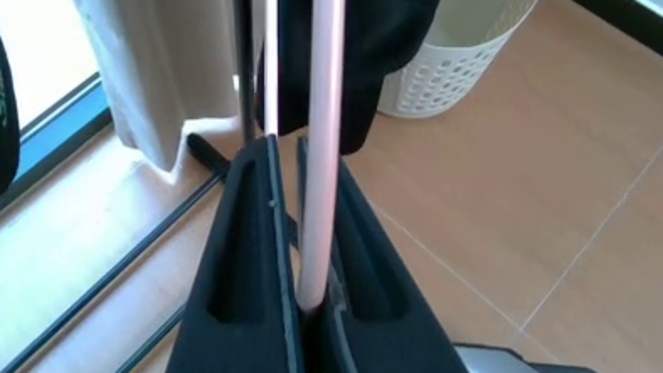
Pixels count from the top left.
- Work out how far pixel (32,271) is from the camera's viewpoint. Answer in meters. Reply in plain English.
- Looking through the camera, pixel (32,271) is about 1.089 meters away.
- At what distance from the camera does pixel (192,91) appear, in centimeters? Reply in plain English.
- Seen from the camera, pixel (192,91) lies at a depth of 107.2 centimeters.
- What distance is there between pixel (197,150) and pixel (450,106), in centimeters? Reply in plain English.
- The vector from pixel (197,150) to pixel (450,106) has a length of 60.9 centimeters.
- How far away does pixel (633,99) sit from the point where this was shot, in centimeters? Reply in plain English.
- From the lens, pixel (633,99) is about 140.5 centimeters away.
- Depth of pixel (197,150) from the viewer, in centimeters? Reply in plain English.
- The range from the camera to pixel (197,150) is 122.1 centimeters.
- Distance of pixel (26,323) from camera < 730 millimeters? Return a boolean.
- False
